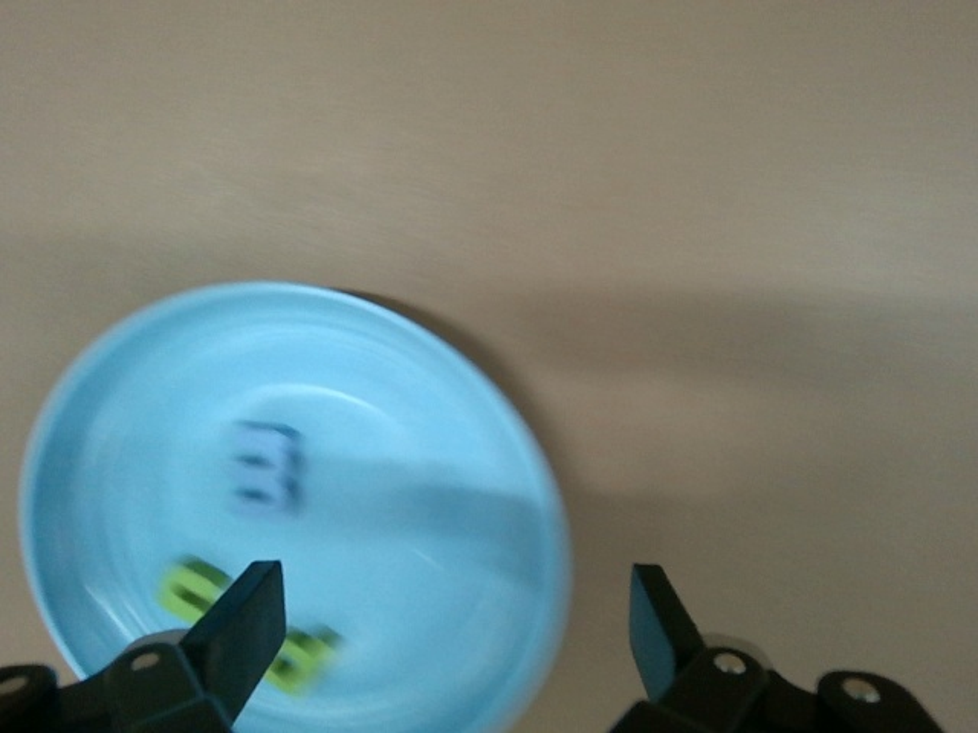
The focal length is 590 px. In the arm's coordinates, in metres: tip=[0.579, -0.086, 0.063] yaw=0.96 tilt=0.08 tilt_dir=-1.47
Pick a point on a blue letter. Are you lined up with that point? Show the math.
Blue letter: pixel (268, 466)
Going straight down, the gripper lands at: (476, 512)
Error right in the picture ≈ -0.081 m
Error up in the picture ≈ 0.019 m
Picture right, in the arm's axes = (cos(yaw), sin(yaw)) = (cos(0.96), sin(0.96)) = (0.574, 0.819)
Picture up, in the arm's axes = (-sin(yaw), cos(yaw)) = (-0.819, 0.574)
Move = error right · picture right + error up · picture up = -0.081 · (0.574, 0.819) + 0.019 · (-0.819, 0.574) = (-0.062, -0.055) m
Goal = tip + move = (0.579, -0.086) + (-0.062, -0.055) = (0.517, -0.141) m
Length of the move = √((-0.062)² + (-0.055)²) = 0.083 m
Lined up (within 0.02 m)? 0.083 ≥ 0.02, so no
